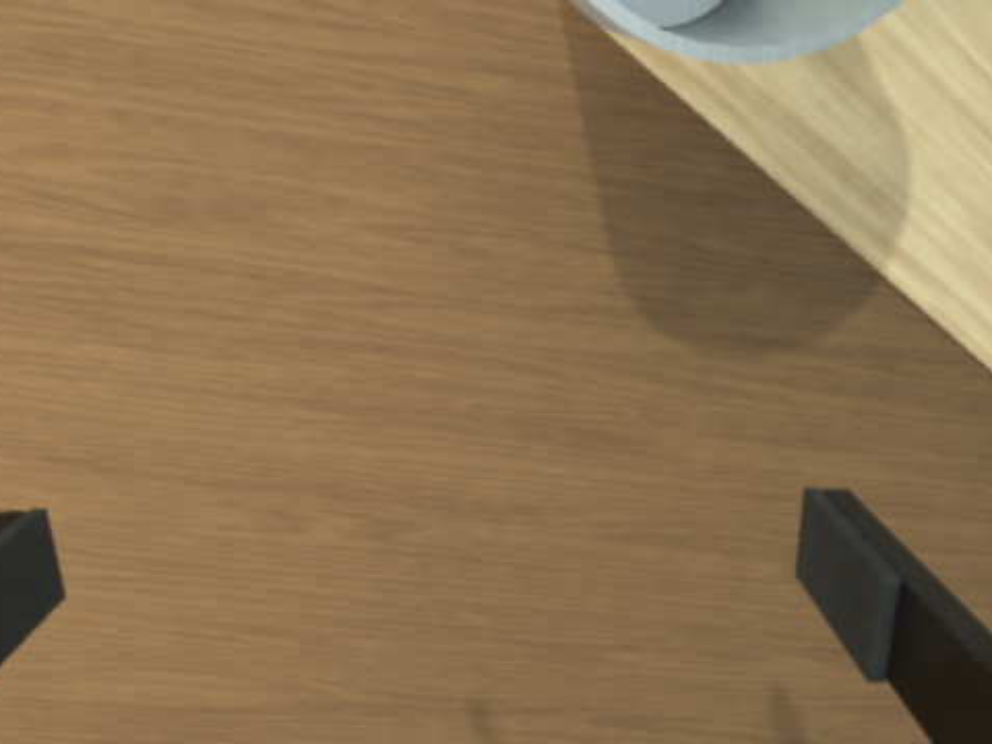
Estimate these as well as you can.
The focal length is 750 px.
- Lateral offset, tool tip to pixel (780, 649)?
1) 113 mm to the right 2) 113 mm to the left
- 1)
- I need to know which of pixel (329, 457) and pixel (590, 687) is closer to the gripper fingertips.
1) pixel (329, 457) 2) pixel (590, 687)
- 1)
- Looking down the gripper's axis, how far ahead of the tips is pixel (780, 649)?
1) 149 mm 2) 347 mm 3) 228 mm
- 1)
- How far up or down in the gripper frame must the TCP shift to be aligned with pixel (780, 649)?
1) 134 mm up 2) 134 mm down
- 2)
